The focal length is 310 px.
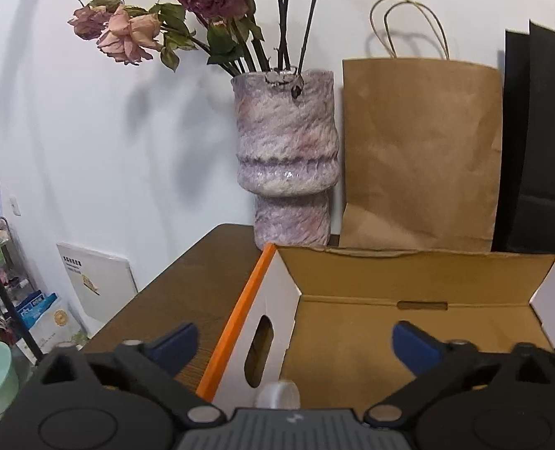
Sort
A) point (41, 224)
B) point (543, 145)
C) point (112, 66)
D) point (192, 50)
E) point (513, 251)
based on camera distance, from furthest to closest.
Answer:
point (41, 224) → point (112, 66) → point (192, 50) → point (513, 251) → point (543, 145)

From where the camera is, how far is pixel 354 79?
1.167 ft

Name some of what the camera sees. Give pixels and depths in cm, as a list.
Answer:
- brown paper bag (418, 154): 33.7 cm
- open cardboard box (422, 261): 28.2 cm

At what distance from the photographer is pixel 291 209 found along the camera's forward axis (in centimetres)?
38.5

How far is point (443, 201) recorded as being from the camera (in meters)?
0.335

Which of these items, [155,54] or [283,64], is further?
[155,54]

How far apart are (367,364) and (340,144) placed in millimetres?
289

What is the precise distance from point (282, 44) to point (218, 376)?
0.310 meters

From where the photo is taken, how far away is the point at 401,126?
0.340 m

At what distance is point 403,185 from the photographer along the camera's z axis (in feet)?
1.173

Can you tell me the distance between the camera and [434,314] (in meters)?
0.286

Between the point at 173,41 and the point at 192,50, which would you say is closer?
the point at 173,41

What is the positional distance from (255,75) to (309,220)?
192mm

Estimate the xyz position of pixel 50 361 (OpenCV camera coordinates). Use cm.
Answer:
(-7.2, 4.0, 7.0)

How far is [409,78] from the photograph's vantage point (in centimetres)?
31.6

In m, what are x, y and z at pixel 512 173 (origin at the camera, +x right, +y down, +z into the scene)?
(0.269, -0.066, 0.280)

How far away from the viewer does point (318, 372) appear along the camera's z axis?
0.784 feet

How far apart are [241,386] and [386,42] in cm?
42.6
